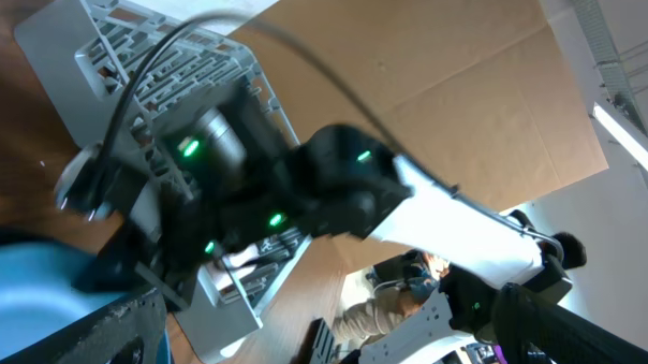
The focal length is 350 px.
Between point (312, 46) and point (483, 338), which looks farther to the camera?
point (312, 46)

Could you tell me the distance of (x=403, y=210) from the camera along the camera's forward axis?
27.1cm

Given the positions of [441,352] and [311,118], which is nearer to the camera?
[441,352]

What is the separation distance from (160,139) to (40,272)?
7.92 inches

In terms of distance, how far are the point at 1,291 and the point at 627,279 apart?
4.50m

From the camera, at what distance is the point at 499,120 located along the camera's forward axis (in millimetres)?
921

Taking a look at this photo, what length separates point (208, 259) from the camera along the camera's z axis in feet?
0.94

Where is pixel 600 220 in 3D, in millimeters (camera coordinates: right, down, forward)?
(2648, 370, 3259)

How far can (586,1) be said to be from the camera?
106.83 inches

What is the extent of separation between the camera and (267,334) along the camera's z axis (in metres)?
0.60

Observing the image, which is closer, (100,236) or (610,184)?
(100,236)

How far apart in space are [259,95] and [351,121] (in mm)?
279

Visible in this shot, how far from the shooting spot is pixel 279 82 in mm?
1014

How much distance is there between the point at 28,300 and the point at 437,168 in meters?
0.91

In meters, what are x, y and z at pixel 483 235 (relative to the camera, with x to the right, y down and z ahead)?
(0.146, 0.049, 0.316)

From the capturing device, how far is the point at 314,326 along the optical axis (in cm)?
75.8

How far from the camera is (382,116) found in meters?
0.98

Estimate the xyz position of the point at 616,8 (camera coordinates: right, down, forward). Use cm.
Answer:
(221.5, -131.8, 255.9)

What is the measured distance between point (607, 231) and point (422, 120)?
3.42 meters

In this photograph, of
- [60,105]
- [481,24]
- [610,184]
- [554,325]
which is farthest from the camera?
[610,184]

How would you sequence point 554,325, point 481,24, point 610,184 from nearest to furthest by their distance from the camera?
point 554,325, point 481,24, point 610,184

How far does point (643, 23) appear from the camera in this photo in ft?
8.30

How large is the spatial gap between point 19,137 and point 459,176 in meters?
0.93
